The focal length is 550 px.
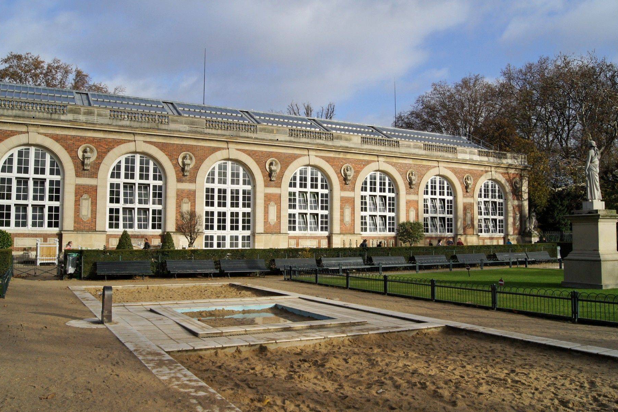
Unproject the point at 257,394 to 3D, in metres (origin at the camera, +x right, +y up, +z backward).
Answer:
(-0.69, -2.52, -7.40)

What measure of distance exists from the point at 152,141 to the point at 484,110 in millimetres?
35320

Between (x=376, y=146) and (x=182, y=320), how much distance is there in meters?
29.2

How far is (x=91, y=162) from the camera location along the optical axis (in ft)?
101

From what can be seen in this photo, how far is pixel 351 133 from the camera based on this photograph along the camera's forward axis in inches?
1677

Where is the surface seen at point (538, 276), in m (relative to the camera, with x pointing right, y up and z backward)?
(10.31, -3.19, -24.93)

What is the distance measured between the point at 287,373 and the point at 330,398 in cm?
143

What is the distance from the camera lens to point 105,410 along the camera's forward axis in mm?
6427

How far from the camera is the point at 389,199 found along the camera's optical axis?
40646mm

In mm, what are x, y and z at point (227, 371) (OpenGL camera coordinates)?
(-1278, -2587, -8645)

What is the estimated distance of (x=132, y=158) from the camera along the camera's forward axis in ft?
106

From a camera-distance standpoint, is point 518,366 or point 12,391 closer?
point 12,391

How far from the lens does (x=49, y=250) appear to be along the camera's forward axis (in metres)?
28.1

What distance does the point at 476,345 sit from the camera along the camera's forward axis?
35.1 feet

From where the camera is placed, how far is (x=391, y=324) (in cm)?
1255

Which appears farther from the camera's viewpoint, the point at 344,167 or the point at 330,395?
the point at 344,167

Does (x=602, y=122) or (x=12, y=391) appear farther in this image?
(x=602, y=122)

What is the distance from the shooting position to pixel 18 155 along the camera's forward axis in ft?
97.1

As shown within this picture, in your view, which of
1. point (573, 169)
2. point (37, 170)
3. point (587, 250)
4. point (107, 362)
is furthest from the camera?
point (573, 169)

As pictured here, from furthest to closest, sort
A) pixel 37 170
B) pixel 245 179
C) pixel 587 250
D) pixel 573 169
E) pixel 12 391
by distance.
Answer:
pixel 573 169 > pixel 245 179 > pixel 37 170 > pixel 587 250 > pixel 12 391

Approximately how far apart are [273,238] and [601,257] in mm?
20557

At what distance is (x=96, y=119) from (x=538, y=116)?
37354 millimetres

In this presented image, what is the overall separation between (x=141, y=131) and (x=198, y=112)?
6339 millimetres
